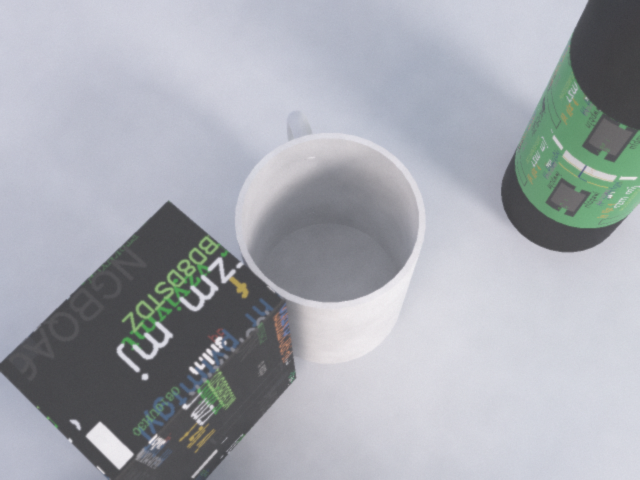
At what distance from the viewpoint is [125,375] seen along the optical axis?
1.009 ft

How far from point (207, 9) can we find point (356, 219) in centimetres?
19.3

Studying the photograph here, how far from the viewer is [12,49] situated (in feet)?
1.789

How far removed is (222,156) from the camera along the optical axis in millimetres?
516

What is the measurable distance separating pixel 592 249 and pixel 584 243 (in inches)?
0.68

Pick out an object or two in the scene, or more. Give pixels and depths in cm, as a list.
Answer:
- mug [332,238]: 49.1 cm

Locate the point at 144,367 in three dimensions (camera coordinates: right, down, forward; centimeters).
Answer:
(-6.7, 4.9, 30.9)

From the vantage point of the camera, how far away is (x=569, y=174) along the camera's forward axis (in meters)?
0.410

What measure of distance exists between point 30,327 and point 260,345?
0.662 feet

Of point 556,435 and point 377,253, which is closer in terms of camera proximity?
point 556,435

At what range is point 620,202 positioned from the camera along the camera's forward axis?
423 millimetres

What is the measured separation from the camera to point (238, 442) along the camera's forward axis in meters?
0.450

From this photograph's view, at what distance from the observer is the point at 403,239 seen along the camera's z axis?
17.14 inches

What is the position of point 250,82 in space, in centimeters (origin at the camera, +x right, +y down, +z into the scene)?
(-4.6, -10.5, 53.6)

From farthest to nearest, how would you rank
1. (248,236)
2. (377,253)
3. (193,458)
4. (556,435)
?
(377,253) > (556,435) > (248,236) > (193,458)

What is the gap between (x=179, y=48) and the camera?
1.789 ft

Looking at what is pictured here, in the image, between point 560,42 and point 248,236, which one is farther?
point 560,42

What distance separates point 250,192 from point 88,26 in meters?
0.239
